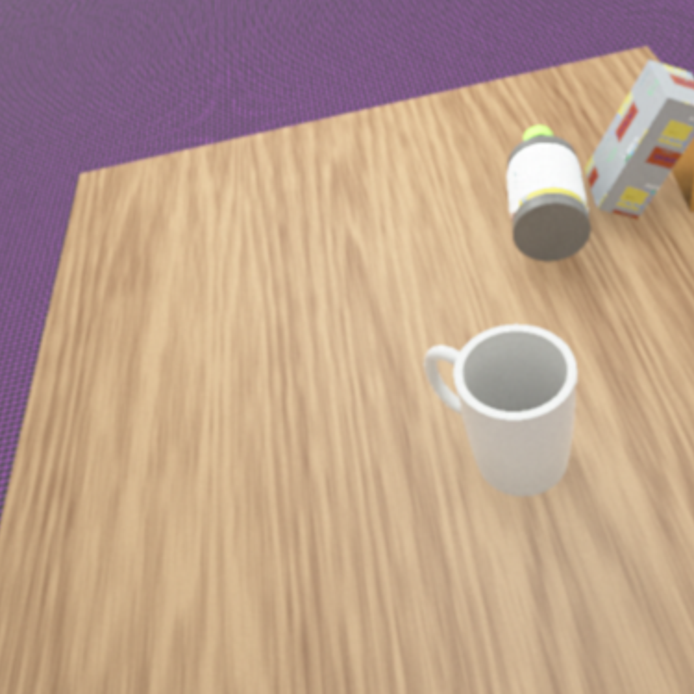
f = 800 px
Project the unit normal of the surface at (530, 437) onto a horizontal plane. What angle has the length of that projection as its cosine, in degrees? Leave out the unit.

1

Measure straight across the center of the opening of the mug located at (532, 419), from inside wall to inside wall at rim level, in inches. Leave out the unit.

2.7

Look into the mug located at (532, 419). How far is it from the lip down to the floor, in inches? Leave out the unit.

3.8

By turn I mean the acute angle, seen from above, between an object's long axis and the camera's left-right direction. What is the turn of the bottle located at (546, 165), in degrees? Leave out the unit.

85

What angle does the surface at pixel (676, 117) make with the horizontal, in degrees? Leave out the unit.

90

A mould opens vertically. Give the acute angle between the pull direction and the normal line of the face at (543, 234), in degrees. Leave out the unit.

90

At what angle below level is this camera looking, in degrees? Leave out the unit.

47

